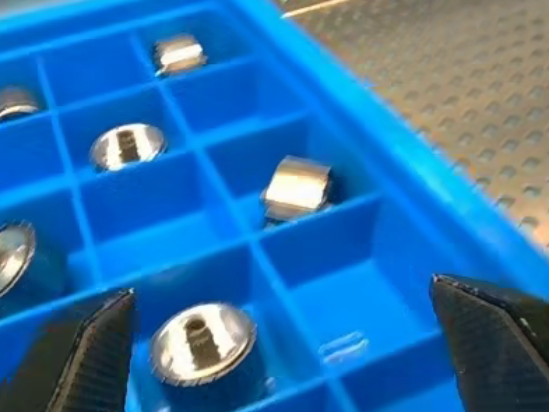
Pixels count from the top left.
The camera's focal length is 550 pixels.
- Work out how far the spot at pixel 514,232 is from the camera's viewpoint. I need it in inches. Reply in plain English.
- The camera is 6.4 in from the spot at pixel 514,232.
- Can you estimate how far the spot at pixel 400,298 is from the spot at pixel 423,246, in inches? Reply in plain English.
- I get 1.2 in.
- Which of these two is further from the camera: the spot at pixel 197,224, the spot at pixel 410,151? Reply in plain English.
- The more distant is the spot at pixel 197,224.
